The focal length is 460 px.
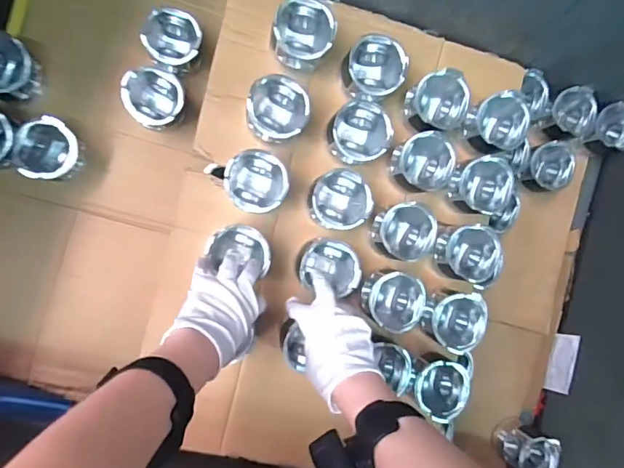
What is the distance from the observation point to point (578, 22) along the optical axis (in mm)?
592

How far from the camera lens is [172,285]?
669mm

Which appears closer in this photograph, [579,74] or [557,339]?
[579,74]

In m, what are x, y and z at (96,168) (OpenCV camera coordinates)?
(-0.336, -0.101, 0.712)

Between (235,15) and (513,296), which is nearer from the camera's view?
(235,15)

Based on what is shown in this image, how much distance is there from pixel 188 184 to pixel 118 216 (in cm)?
14.7

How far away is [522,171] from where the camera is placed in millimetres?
764

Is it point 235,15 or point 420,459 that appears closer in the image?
point 420,459

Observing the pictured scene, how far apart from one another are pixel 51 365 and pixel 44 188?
0.276 m

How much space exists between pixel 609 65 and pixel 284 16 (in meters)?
0.489

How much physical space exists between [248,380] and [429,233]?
343 millimetres

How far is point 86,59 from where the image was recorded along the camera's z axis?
0.685m

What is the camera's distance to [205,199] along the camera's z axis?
0.668m

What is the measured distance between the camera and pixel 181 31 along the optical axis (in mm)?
688

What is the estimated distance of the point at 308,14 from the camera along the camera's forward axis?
2.020 feet

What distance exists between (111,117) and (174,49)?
0.144m

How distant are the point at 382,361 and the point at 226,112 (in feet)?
1.417

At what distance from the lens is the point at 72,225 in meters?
0.716

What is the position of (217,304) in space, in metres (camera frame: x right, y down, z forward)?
(-0.102, 0.076, 0.497)

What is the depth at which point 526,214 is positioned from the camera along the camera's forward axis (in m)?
0.829

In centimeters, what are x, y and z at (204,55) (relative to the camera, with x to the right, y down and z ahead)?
(-16.8, -28.0, 71.6)

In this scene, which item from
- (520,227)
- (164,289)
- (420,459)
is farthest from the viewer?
(520,227)

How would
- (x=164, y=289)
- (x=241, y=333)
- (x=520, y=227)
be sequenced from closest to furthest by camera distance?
(x=241, y=333), (x=164, y=289), (x=520, y=227)
